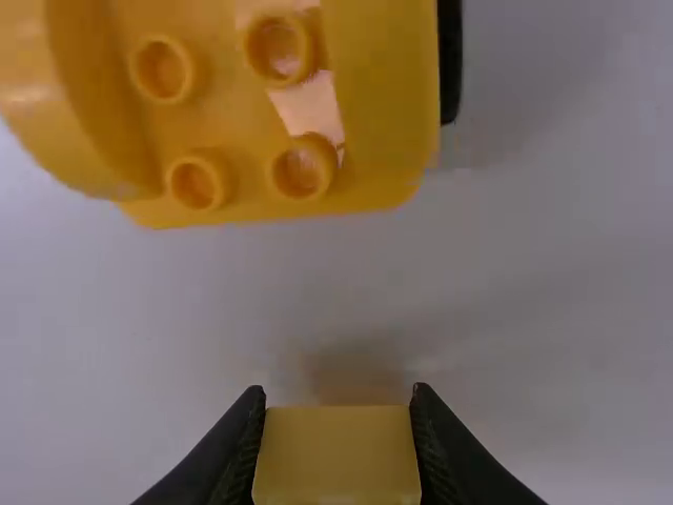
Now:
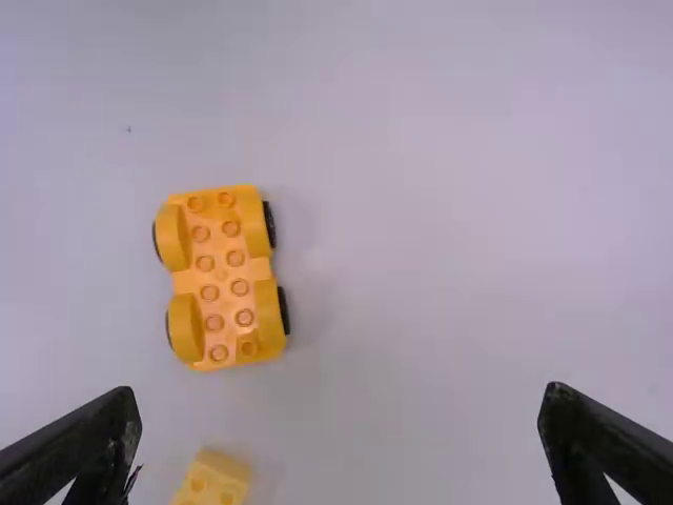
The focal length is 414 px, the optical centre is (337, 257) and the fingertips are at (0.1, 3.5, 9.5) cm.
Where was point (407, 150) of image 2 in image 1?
out of view
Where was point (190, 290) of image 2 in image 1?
out of view
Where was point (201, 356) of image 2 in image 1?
[148, 186]
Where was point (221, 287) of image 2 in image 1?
out of view
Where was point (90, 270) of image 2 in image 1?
out of view
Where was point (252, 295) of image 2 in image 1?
out of view
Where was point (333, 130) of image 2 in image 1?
out of view
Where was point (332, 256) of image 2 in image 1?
out of view
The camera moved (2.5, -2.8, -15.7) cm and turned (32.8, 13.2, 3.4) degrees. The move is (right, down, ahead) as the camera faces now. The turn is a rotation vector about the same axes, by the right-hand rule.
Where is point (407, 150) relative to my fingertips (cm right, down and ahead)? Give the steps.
In image 1: out of view, so can't triangulate
Depth by eye ≈ 25.1 cm
Right of the camera = (x - centre x) * depth / focal length = (407 - 337) * 25.1 / 414 = 4.2 cm
Down from the camera = (y - centre y) * depth / focal length = (150 - 257) * 25.1 / 414 = -6.5 cm
Offset = (right, down, depth) - fingertips = (4.2, -6.5, 25.1) - (0.1, 3.5, 9.5) = (4.1, -10.0, 15.6) cm
Would closing now pinch that exact spot? no
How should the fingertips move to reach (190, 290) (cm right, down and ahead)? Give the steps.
In image 1: out of view, so can't triangulate
Depth by eye ≈ 21.2 cm
Right of the camera = (x - centre x) * depth / focal length = (190 - 337) * 21.2 / 414 = -7.5 cm
Down from the camera = (y - centre y) * depth / focal length = (290 - 257) * 21.2 / 414 = 1.7 cm
Offset = (right, down, depth) - fingertips = (-7.5, 1.7, 21.2) - (0.1, 3.5, 9.5) = (-7.6, -1.8, 11.7) cm
Would closing now pinch that exact spot? no
